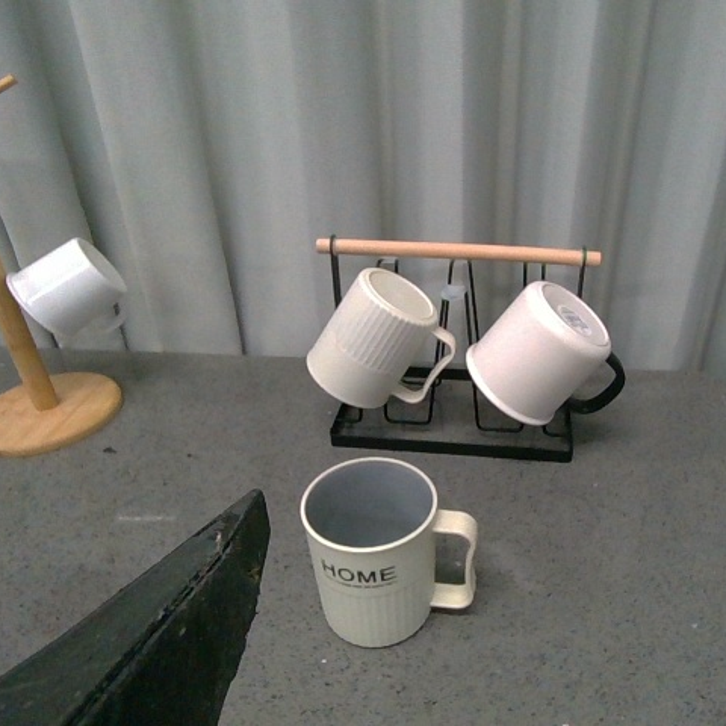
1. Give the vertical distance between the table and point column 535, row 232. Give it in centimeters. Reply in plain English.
It's 15.1cm up.
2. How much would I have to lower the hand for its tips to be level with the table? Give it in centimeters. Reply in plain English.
The tips are 28.3cm up.
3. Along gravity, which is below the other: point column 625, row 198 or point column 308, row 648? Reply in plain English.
It's point column 308, row 648.
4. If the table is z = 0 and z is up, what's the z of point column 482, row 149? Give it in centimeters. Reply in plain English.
It's 23.8cm up.
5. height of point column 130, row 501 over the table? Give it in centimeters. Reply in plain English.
Its height is 0.0cm.
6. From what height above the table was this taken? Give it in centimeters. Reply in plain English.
The camera is at 35.4cm.
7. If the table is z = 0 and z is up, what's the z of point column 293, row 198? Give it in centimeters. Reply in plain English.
Its height is 19.0cm.
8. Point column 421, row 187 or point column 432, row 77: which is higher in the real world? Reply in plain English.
Point column 432, row 77 is higher.
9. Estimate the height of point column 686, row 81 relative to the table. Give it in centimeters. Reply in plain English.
It's 30.5cm up.
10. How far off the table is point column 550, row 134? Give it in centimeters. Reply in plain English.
It's 25.3cm up.
